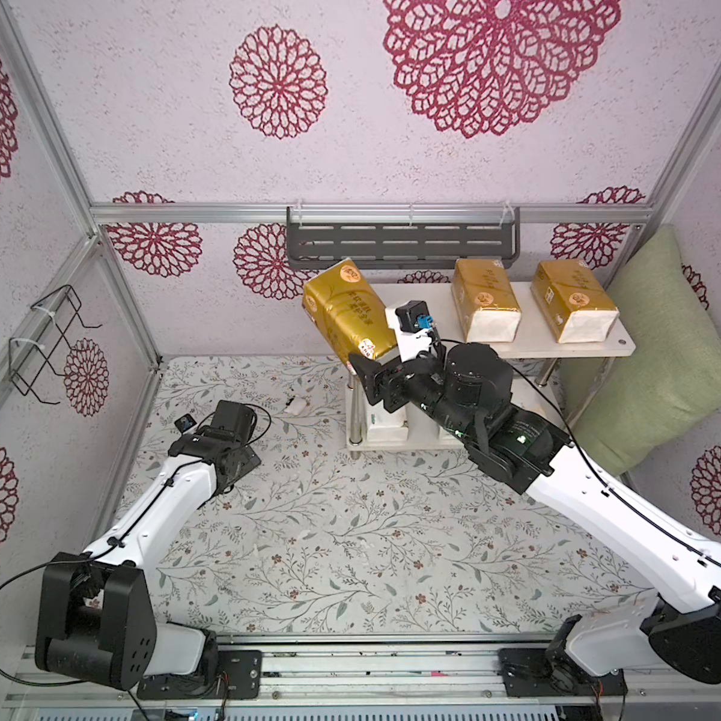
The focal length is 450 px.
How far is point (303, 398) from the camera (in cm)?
114.6
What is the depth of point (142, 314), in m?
1.167
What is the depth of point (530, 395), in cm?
100.3
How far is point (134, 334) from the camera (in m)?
1.186
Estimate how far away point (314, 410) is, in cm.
112.7
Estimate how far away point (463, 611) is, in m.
0.825
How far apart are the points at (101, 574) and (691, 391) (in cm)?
87.9
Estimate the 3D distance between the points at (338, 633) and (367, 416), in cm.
42.2
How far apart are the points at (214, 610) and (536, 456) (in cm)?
65.2
